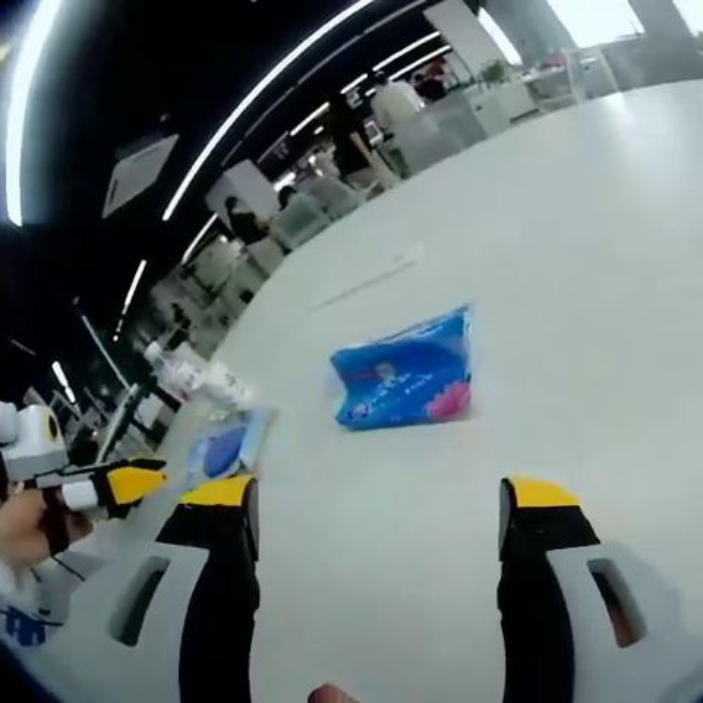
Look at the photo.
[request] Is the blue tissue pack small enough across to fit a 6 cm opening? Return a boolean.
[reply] false
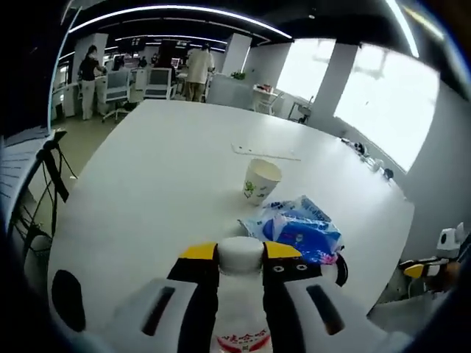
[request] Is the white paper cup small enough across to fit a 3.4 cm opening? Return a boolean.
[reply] false
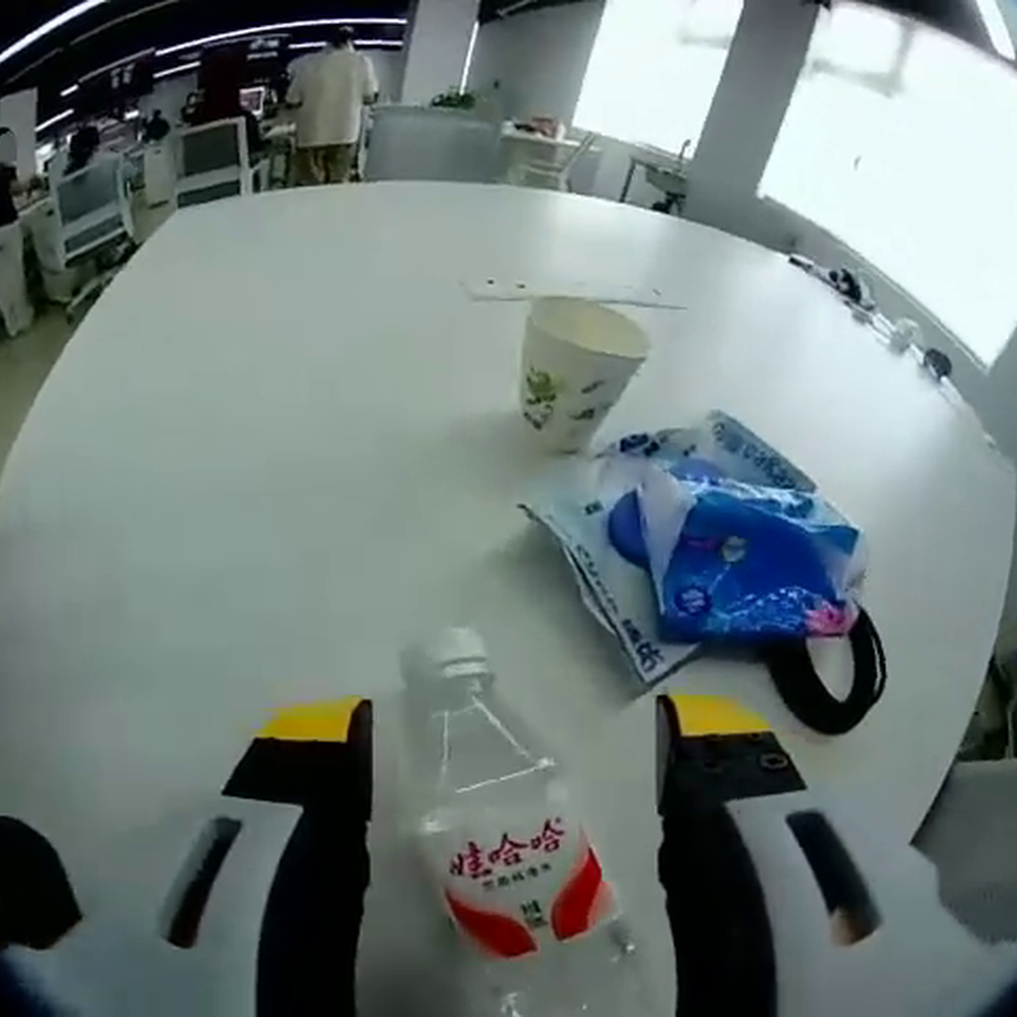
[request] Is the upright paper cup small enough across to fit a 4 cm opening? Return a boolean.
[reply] false
